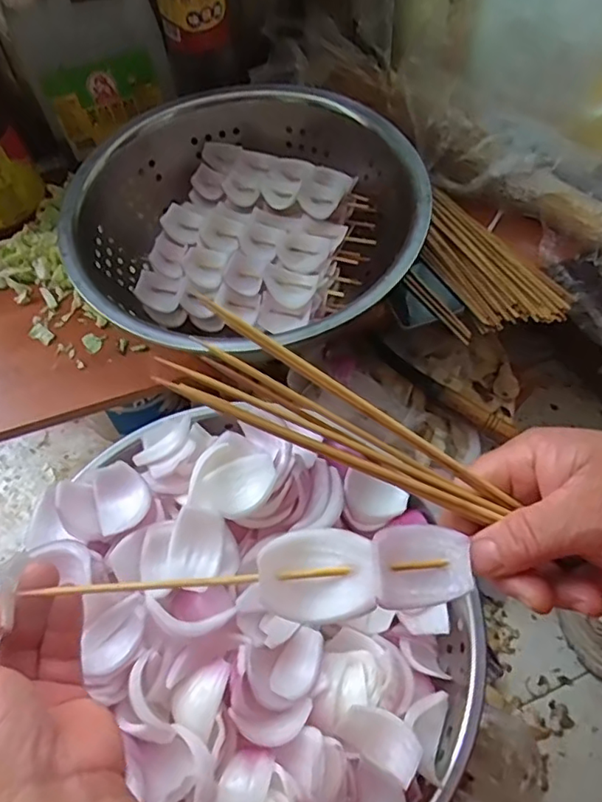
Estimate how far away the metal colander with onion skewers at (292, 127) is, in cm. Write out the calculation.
Opposite edges: (58, 221), (430, 221)
Real span ≈ 38.4 cm
Apparent span = 430 - 58 = 372 px
Focal length ≈ 580 px
Depth = focal length · real span / apparent span = 580 · 38.4 / 372 = 59.9 cm
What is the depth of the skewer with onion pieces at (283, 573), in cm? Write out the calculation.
Opposite edges: (22, 593), (470, 570)
Real span ≈ 20.4 cm
Apparent span = √((470 - 22)² + (593 - 570)²) = 449 px
Depth = focal length · real span / apparent span = 580 · 20.4 / 449 = 26.4 cm
